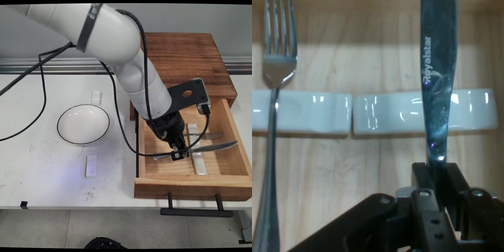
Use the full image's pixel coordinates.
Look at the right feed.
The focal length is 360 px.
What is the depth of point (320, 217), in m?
0.276
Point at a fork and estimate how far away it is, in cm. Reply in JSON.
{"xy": [276, 94], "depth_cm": 28.8}
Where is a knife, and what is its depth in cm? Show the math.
Pixel: (437, 64)
Endpoints: (421, 73), (454, 73)
Size in the image = 454 − 421 = 33 px
Real size ≈ 1.6 cm
Distance = focal length × real size / size in the image = 360 × 1.6 / 33 = 17.5 cm
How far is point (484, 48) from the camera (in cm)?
31.2
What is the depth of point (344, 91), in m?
0.302
